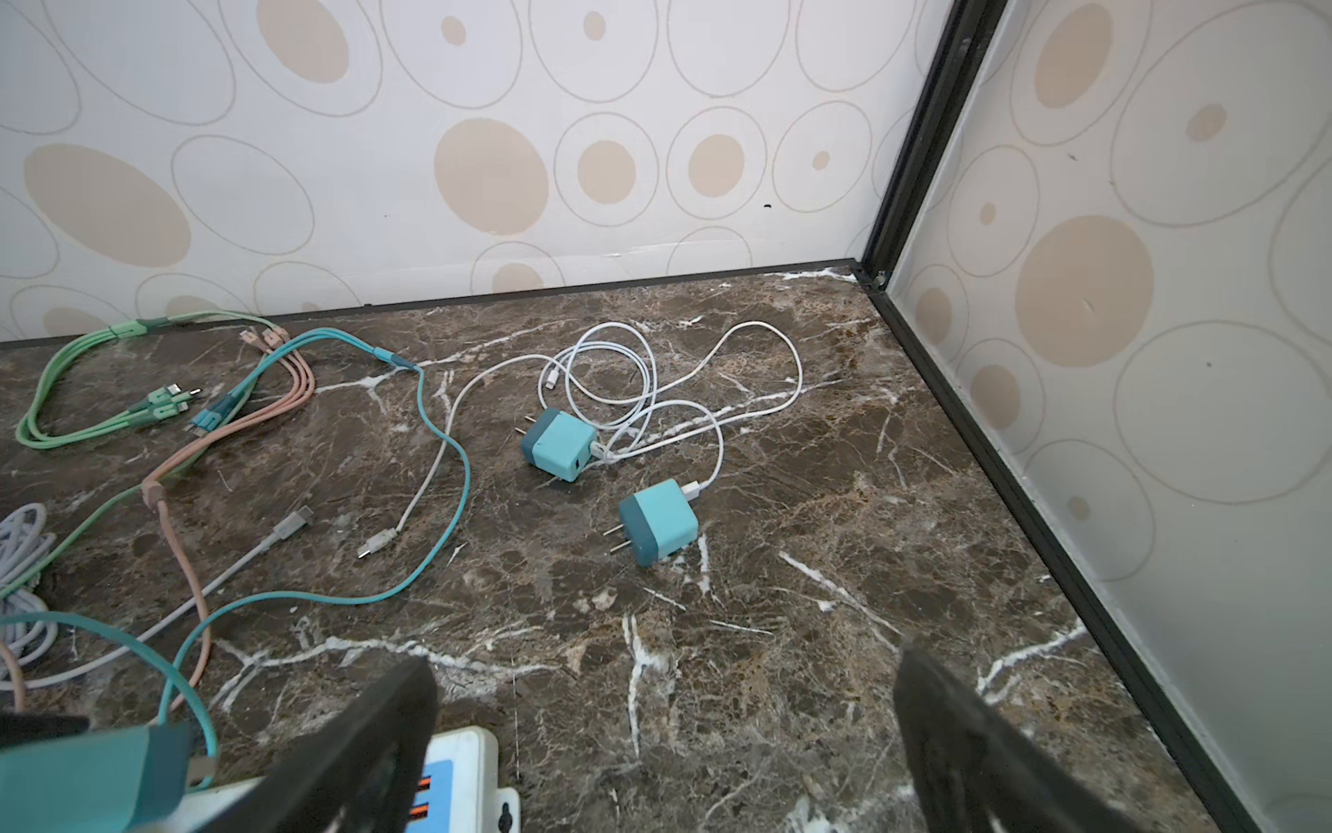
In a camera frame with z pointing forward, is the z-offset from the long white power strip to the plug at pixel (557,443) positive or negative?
Positive.
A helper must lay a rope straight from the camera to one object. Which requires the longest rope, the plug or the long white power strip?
The plug.
